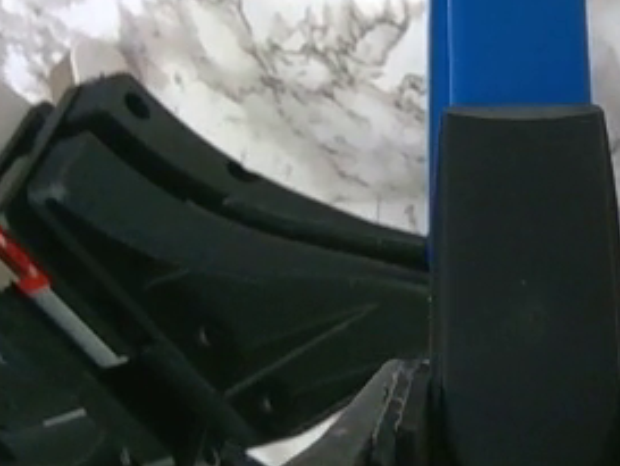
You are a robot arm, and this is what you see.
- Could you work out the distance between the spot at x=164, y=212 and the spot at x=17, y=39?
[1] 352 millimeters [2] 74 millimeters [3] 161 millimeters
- [1]
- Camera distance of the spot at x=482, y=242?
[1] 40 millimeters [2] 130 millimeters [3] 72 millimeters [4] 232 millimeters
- [2]
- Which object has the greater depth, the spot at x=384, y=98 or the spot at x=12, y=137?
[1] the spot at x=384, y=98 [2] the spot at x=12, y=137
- [1]
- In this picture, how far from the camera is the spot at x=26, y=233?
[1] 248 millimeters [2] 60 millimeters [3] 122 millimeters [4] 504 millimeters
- [1]
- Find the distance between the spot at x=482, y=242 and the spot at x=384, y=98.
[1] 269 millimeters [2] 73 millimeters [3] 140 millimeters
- [1]
